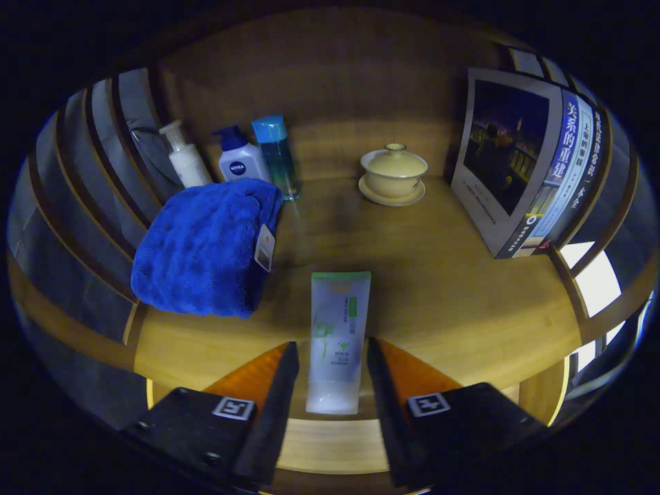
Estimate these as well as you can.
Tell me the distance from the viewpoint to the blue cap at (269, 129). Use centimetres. The distance between the camera and the blue cap at (269, 129) comes out to 26.0 cm.
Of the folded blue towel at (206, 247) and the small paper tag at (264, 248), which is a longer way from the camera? Between the folded blue towel at (206, 247) and the small paper tag at (264, 248), the object deeper in the scene is the small paper tag.
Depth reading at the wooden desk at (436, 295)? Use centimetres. The depth of the wooden desk at (436, 295) is 21.2 cm.
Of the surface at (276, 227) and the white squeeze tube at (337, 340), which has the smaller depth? In the depth comparison of the surface at (276, 227) and the white squeeze tube at (337, 340), the closer one is the white squeeze tube at (337, 340).
